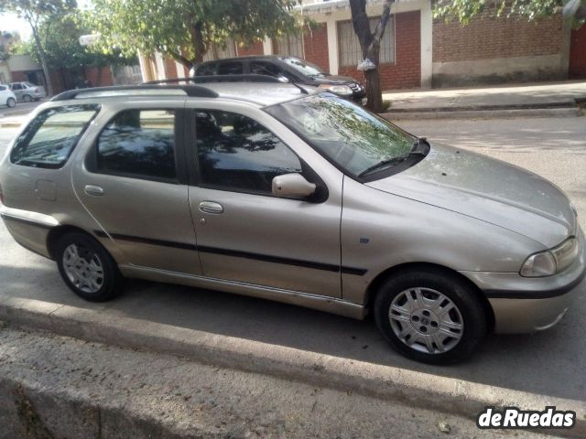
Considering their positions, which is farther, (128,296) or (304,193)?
(128,296)

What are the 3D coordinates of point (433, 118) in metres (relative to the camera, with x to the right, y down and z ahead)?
(3.38, -2.43, 12.20)

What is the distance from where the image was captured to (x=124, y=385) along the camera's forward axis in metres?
2.95

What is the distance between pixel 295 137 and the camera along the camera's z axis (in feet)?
10.5

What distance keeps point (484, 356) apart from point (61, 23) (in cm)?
3855

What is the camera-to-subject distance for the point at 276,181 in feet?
9.81

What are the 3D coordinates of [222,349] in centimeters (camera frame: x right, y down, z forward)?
(-43, 78, 304)

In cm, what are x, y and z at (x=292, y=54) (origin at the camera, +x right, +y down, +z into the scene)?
(-2, -671, 2058)

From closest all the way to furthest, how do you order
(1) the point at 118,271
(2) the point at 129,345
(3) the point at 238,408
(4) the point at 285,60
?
(3) the point at 238,408, (2) the point at 129,345, (1) the point at 118,271, (4) the point at 285,60

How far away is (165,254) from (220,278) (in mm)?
465

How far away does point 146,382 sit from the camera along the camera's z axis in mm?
2961

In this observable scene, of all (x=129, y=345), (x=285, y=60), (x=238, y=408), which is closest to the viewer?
(x=238, y=408)

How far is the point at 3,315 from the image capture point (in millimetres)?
3834

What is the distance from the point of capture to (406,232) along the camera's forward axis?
9.16 feet

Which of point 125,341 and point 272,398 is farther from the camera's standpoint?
point 125,341

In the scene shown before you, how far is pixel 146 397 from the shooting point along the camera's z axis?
2834mm

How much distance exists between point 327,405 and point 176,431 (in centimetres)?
78

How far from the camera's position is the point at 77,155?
12.8 ft

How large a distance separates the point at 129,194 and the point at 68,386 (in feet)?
4.41

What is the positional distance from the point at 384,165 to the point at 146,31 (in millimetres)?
10587

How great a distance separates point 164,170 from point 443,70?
16492mm

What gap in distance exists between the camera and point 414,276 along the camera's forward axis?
283cm

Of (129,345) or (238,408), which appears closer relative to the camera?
(238,408)
